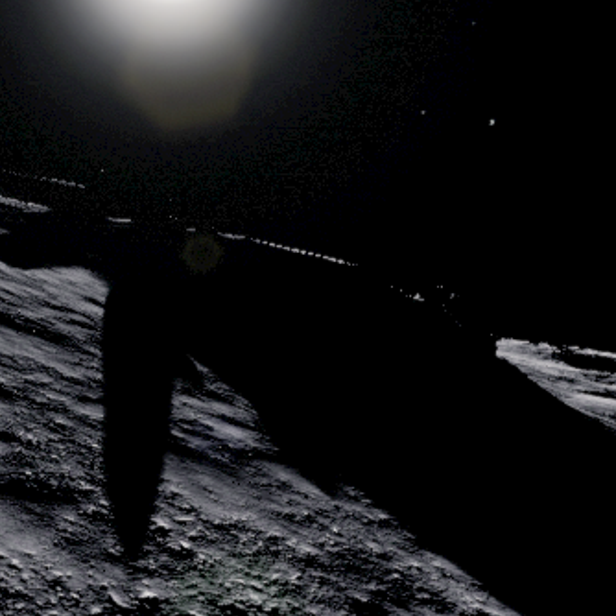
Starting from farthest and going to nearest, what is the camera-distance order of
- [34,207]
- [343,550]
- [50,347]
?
1. [34,207]
2. [50,347]
3. [343,550]

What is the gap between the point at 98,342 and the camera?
10212 mm

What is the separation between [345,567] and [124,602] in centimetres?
258

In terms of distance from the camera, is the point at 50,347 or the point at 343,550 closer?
the point at 343,550

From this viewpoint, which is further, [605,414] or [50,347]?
[605,414]

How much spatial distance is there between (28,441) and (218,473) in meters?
2.22

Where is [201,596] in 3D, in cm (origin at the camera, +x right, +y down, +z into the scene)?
(-81, 218, 426)

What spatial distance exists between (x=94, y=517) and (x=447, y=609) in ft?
11.4

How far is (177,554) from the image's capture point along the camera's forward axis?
4674 mm

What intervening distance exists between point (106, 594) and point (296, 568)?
200 cm

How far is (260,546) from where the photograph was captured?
213 inches

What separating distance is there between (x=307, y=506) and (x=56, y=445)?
2953 mm

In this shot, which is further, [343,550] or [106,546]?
[343,550]

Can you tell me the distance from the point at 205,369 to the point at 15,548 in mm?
7601

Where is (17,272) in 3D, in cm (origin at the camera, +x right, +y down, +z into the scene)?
(-716, -86, 1354)

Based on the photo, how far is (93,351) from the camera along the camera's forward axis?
9.48 metres

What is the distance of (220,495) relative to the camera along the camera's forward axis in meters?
6.14

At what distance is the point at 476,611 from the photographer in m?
6.04

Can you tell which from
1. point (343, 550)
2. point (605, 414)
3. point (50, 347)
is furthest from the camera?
point (605, 414)

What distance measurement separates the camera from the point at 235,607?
4.31 meters

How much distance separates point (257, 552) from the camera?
5.28 metres

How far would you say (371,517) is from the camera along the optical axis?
7.36m

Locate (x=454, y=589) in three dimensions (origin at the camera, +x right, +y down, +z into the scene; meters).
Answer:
(1.46, 2.94, 6.32)
